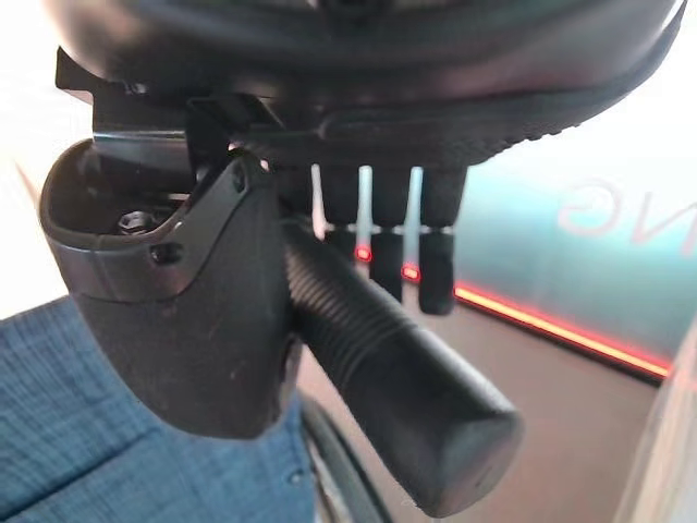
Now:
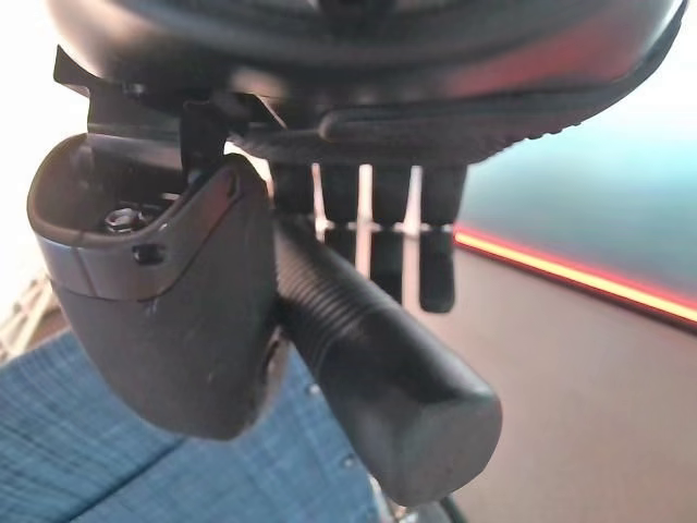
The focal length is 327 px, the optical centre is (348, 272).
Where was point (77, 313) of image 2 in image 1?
on the gripper
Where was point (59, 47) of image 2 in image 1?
on the gripper
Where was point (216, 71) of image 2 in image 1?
on the gripper
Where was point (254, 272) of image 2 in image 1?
moved
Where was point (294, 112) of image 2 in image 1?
on the gripper
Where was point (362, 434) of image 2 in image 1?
on the gripper
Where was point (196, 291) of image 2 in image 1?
moved
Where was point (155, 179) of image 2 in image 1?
on the gripper
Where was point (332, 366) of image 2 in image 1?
on the gripper
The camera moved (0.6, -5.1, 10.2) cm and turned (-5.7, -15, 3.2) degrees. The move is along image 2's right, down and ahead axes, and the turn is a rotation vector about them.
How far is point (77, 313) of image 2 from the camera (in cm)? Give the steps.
Same point in image 1: it moves with the camera, so can't triangulate
Depth ≈ 6.3 cm
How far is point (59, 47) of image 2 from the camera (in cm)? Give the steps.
Same point in image 1: it moves with the camera, so can't triangulate
Depth ≈ 5.6 cm
